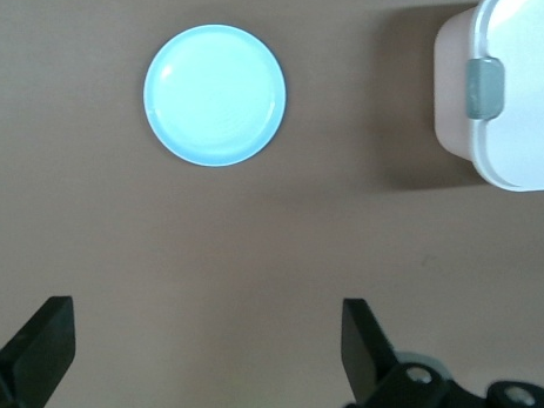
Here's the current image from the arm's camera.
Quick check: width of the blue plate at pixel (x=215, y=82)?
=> 7.4 inches
